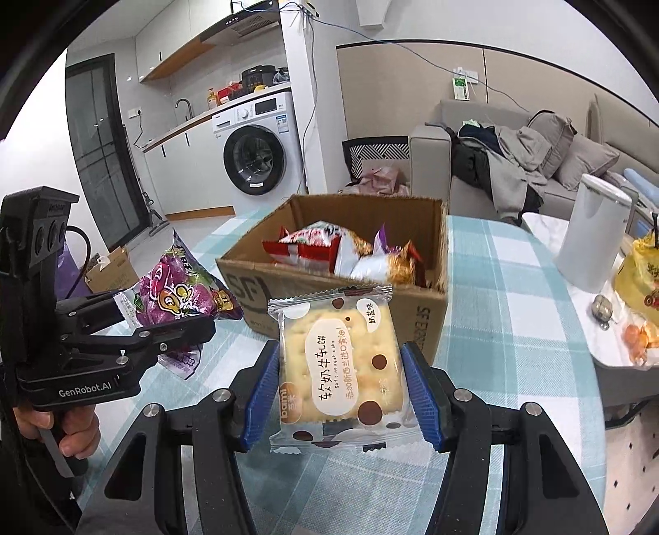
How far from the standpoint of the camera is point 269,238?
0.30m

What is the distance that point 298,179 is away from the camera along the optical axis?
1686 mm

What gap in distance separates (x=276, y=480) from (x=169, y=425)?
16.1 centimetres

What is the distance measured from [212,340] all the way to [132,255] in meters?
2.63

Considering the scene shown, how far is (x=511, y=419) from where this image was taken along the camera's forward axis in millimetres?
60

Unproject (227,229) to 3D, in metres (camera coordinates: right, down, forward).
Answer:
(-0.279, -0.133, 0.560)

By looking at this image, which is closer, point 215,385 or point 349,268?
point 349,268

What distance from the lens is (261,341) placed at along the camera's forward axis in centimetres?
29.8

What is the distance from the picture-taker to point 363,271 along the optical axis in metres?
0.20

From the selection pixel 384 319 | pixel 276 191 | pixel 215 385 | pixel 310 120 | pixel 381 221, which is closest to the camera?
pixel 384 319

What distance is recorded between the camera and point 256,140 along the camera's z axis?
153.1 centimetres

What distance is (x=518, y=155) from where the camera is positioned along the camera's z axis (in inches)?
42.34

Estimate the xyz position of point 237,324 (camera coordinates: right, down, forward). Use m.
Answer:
(-0.142, 0.055, 0.323)

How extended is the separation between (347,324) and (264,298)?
14.3 centimetres

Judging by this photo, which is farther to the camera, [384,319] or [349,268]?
[349,268]

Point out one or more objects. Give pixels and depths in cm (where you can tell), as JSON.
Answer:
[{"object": "clear-wrapped biscuit pack", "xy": [342, 362]}, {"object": "cardboard box", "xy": [274, 280], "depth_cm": 21.0}]

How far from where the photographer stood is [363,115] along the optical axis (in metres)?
1.77

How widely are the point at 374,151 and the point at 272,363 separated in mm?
2200
